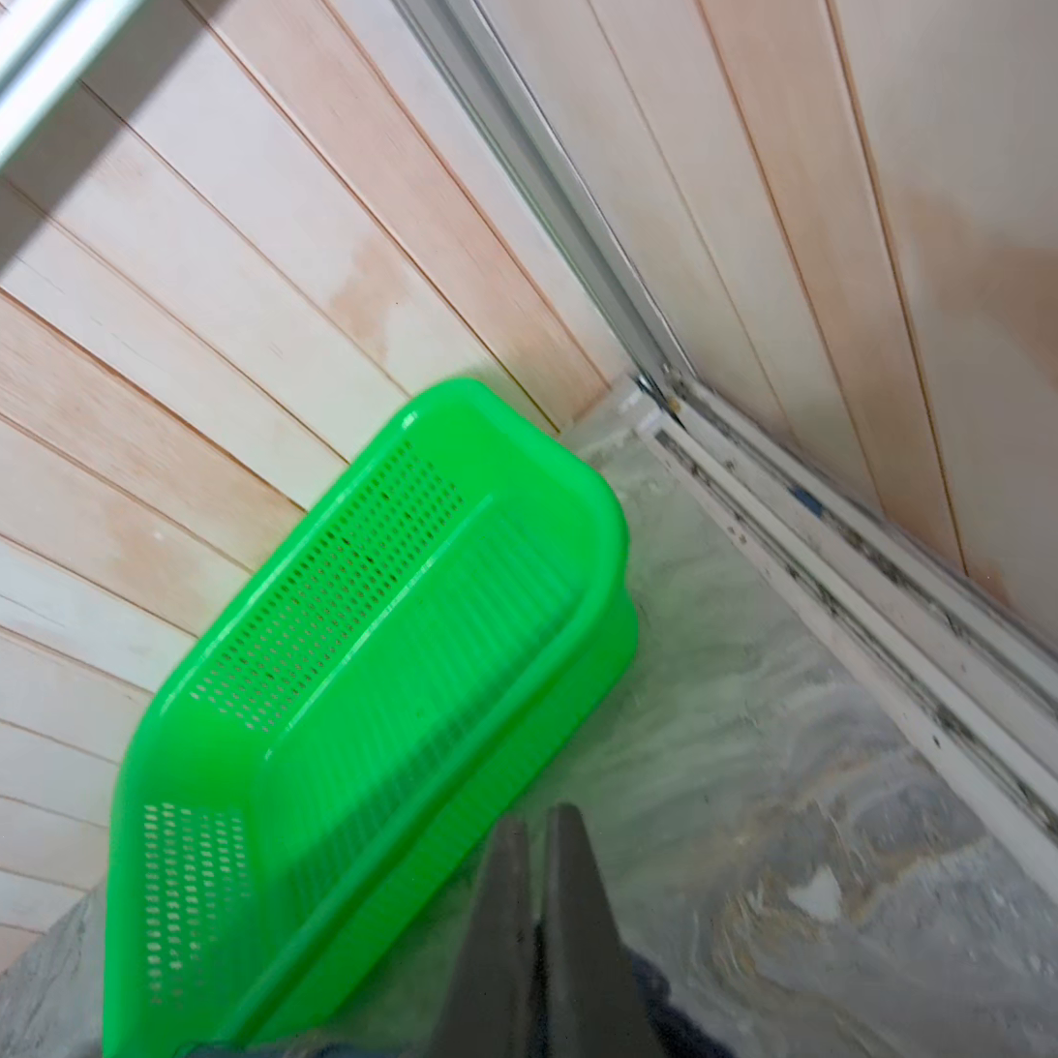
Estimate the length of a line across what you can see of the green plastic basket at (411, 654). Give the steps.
True span ≈ 36.9 cm
Edge pixels: (105, 1016), (578, 460)
Apparent span = √((578 - 105)² + (1016 - 460)²) = 730 px
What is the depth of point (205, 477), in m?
0.472
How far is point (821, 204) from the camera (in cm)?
22.7
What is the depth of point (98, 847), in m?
0.601
